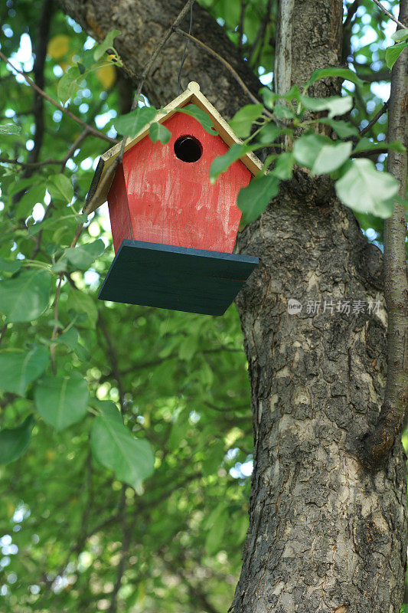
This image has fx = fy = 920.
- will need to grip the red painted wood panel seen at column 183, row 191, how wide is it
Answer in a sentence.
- The width across the red painted wood panel seen at column 183, row 191 works out to 0.129 m.
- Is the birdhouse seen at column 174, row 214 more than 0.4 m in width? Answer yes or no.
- No.
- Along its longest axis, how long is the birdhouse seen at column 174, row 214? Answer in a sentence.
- The longest visible dimension of the birdhouse seen at column 174, row 214 is 0.232 m.
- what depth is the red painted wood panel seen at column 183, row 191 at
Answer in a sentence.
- Along the camera's viewing axis, the red painted wood panel seen at column 183, row 191 is 0.948 m out.
